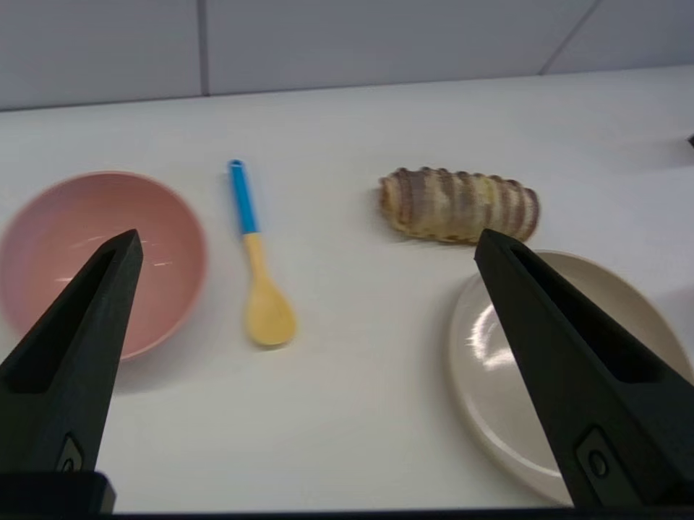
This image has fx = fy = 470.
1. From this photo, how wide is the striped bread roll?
6.7cm
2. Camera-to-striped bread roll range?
42.8cm
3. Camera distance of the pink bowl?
38.2cm
